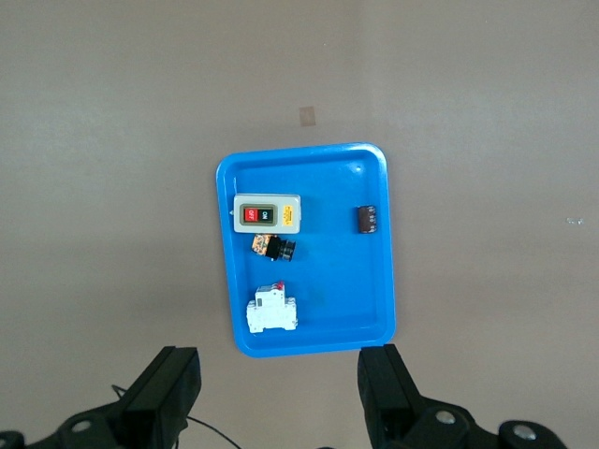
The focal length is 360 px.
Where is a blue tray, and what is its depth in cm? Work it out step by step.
Pixel: (338, 276)
Endpoints: (299, 148), (317, 351)
Apparent size = sqrt((317 - 299)^2 + (351 - 148)^2) = 204 px
Real size ≈ 32.7 cm
Depth = focal length * real size / apparent size = 360 * 32.7 / 204 = 57.7 cm
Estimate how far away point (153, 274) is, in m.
0.606
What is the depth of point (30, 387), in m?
0.631
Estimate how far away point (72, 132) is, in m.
0.574
